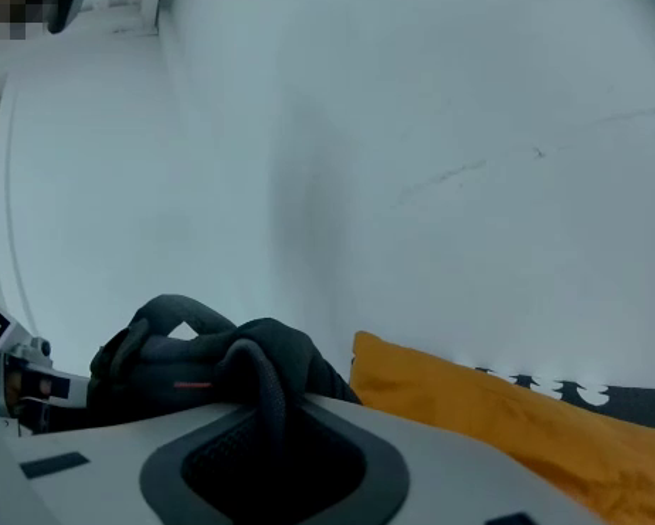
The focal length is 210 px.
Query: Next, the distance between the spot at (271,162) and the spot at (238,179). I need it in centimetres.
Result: 19.6
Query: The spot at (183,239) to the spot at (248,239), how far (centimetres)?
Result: 30.7
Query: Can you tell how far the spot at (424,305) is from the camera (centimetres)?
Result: 34.4
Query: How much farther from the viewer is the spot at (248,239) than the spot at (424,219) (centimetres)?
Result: 40.2
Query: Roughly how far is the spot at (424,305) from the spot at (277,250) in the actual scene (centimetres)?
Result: 42.2
